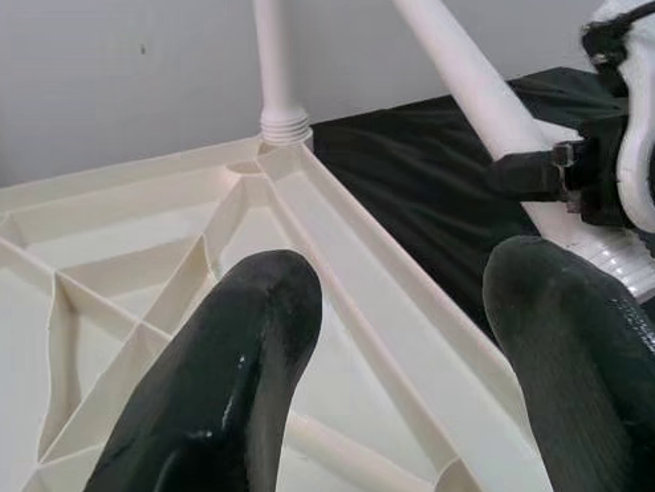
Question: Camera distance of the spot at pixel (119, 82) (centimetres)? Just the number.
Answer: 57.8

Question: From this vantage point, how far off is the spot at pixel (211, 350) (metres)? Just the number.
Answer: 0.067

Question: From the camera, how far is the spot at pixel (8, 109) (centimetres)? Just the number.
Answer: 54.7

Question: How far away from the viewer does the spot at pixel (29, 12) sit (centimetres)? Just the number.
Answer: 51.9

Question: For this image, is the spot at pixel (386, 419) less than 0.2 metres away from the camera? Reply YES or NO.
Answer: NO

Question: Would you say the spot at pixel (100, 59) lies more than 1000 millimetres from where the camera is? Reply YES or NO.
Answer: NO

